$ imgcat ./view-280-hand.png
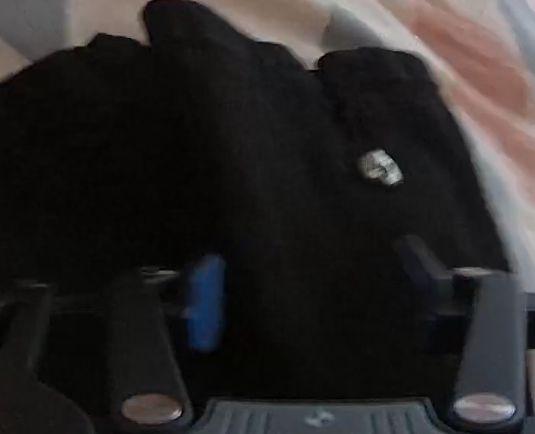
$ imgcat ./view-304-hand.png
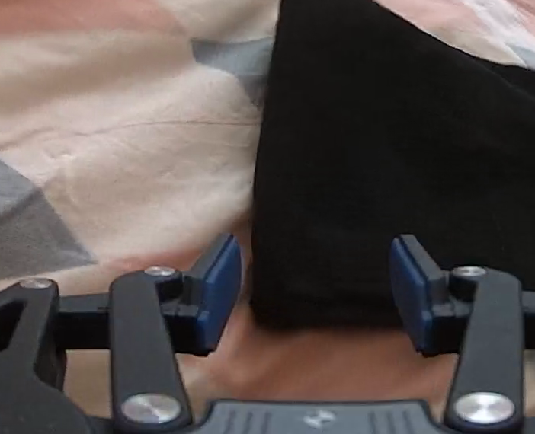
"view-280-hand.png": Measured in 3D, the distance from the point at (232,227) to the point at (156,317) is 2.2in.
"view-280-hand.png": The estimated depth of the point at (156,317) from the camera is 3.5in.
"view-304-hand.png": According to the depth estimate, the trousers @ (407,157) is 12.0in from the camera.
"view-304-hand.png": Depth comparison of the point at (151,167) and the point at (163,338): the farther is the point at (151,167).
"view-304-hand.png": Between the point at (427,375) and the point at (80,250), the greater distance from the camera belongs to the point at (427,375).
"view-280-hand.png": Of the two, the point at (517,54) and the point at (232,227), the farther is the point at (517,54).
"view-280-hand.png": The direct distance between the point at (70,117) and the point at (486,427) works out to 5.3in.
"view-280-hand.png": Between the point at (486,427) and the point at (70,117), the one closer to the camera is the point at (486,427).
